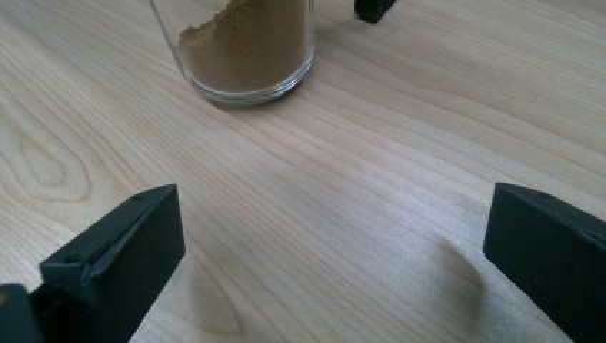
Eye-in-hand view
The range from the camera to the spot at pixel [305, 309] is 11.4 centimetres.
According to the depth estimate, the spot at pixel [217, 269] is 12.1 centimetres from the camera.
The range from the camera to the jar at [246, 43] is 14.0 centimetres.
